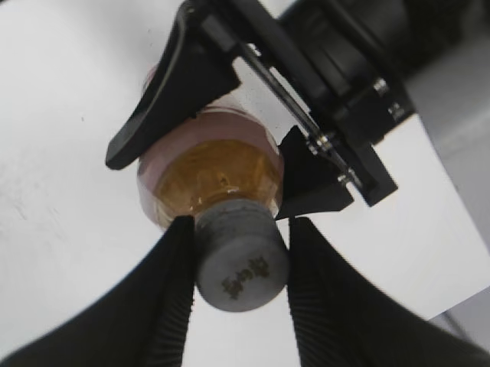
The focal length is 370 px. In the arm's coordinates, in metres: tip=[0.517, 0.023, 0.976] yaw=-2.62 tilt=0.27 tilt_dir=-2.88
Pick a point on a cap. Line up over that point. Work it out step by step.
Cap: at (240, 263)
Spot straight below the gripper: (243, 248)
Offset right in the picture: about -0.005 m
Offset up in the picture: about 0.006 m, ignoring height (the point only appears below the landing spot because of the viewpoint)
Picture right, in the arm's axes = (cos(yaw), sin(yaw)) = (cos(-2.62), sin(-2.62)) = (-0.867, -0.498)
Picture up, in the arm's axes = (-sin(yaw), cos(yaw)) = (0.498, -0.867)
Move = offset right * picture right + offset up * picture up = -0.005 * (-0.867, -0.498) + 0.006 * (0.498, -0.867) = (0.007, -0.003) m
Goal = tip + move = (0.517, 0.023) + (0.007, -0.003) = (0.524, 0.020) m
Length of the move = sqrt(0.007^2 + (-0.003)^2) = 0.008 m
Lined up before the move (within 0.02 m)? 0.008 < 0.02, so yes
